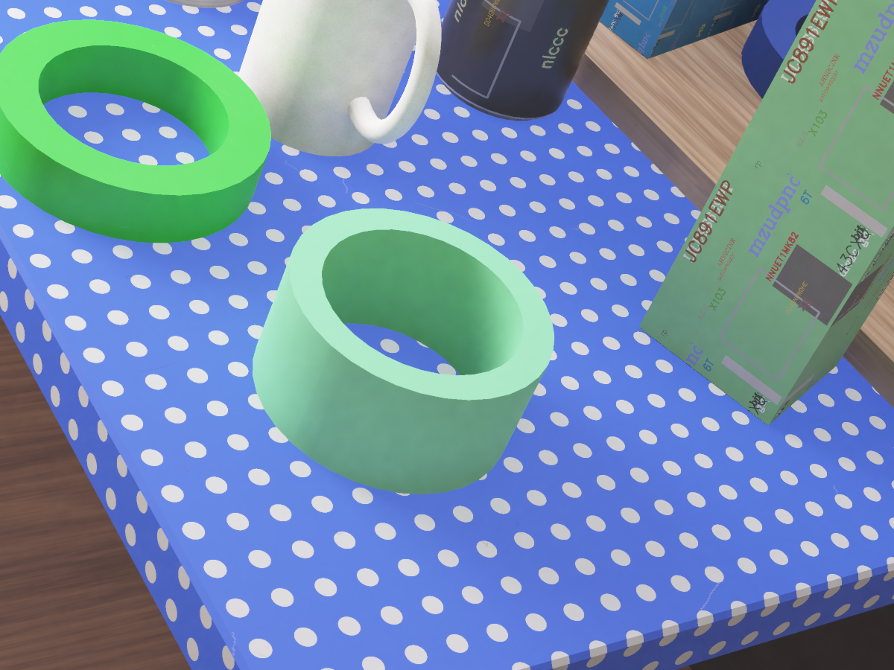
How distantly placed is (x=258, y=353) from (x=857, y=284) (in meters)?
0.229

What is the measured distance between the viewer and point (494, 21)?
2.784 ft

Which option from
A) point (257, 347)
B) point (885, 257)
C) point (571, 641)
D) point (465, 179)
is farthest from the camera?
point (465, 179)

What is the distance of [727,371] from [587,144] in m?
0.160

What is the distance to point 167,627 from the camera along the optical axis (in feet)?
4.979

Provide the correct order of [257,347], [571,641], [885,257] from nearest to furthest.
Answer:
[571,641] → [257,347] → [885,257]

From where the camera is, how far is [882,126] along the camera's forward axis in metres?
0.699

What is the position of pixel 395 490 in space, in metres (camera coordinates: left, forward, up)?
(0.018, 0.675, -0.055)

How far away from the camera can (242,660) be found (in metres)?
0.598

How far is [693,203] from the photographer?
88.2 centimetres

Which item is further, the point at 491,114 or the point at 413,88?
the point at 491,114

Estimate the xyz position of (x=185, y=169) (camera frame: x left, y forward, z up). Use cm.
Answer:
(10.0, 73.2, 6.3)

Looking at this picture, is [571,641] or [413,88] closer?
[571,641]

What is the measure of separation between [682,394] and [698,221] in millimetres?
70

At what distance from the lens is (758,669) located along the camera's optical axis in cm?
161.2

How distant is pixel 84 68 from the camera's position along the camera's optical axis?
2.552 ft

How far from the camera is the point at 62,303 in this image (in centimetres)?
69.0

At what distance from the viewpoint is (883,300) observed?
84.6cm

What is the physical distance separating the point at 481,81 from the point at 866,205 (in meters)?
0.217

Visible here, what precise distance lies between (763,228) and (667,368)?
7.5cm

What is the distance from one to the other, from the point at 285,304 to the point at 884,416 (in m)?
0.284

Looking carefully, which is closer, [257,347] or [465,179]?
[257,347]

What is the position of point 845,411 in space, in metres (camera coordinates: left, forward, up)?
(-0.167, 0.803, -0.032)
